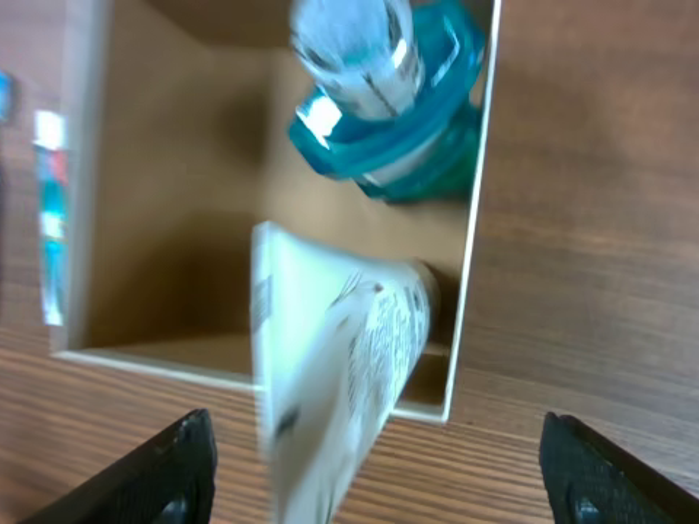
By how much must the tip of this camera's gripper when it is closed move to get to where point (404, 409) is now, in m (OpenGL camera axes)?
(0.015, -0.027, -0.102)

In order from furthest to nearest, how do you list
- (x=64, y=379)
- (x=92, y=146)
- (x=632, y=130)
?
1. (x=64, y=379)
2. (x=632, y=130)
3. (x=92, y=146)

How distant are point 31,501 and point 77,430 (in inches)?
2.75

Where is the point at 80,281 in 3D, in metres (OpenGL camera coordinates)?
(-0.131, -0.010, -0.244)

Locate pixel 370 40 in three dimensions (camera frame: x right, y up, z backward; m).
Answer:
(0.006, 0.056, -0.118)

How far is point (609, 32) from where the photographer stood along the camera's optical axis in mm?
260

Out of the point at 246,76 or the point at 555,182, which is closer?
the point at 555,182

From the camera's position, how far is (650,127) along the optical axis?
25.7 centimetres

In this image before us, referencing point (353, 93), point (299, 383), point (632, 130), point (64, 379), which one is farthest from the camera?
point (64, 379)

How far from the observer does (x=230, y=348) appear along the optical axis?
0.271m

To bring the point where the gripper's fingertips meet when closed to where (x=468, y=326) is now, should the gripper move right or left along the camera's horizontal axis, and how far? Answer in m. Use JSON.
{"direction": "right", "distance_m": 0.066}

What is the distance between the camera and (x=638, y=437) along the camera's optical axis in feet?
0.875

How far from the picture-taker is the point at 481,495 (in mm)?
291

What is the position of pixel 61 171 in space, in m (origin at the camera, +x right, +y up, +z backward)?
(-0.187, 0.060, -0.325)

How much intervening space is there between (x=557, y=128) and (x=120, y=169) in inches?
9.60

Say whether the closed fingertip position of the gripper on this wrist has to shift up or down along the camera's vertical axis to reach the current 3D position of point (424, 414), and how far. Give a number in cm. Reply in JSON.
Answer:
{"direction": "down", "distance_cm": 2.8}

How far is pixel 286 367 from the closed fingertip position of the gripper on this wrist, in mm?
25

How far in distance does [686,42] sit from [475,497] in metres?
0.299

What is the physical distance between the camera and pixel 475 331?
287mm

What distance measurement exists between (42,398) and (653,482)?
0.406 meters

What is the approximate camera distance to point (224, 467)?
0.331 metres

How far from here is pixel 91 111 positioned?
232mm

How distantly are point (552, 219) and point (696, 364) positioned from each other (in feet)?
0.390

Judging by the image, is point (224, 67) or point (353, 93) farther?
point (224, 67)

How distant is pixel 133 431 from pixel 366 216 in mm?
225

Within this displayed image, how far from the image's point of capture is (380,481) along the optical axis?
1.002ft

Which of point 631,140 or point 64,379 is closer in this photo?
point 631,140
